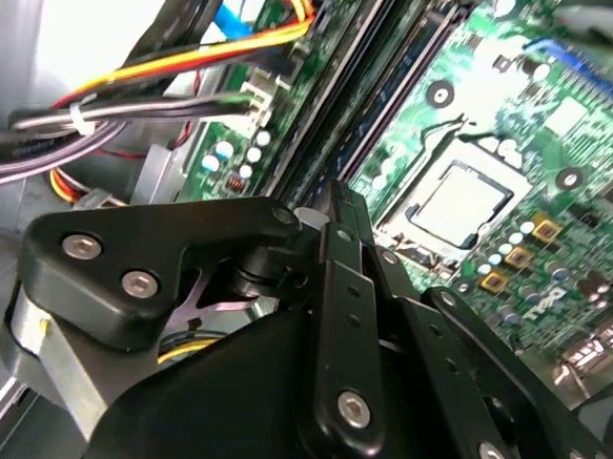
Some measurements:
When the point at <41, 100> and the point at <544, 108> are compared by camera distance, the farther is the point at <41, 100>.
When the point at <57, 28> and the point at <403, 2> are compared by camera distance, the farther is the point at <57, 28>.
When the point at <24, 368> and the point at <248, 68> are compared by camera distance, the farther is the point at <248, 68>.
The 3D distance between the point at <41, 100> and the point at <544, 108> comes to 23.4 centimeters.
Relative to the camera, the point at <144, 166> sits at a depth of 20.5 centimeters.
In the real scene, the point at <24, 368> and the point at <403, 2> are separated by 15.9 centimeters, point to point.
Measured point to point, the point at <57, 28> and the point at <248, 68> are 9.6 centimeters apart.
